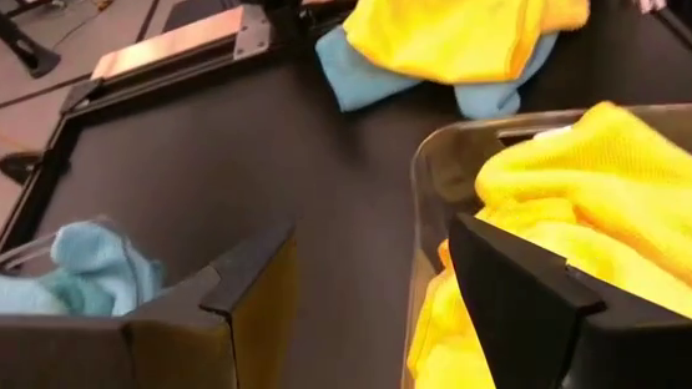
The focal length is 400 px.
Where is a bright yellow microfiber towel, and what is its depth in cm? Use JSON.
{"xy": [449, 23], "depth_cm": 38.2}
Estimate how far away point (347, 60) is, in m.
0.43
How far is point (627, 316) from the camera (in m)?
0.06
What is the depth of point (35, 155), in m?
0.54
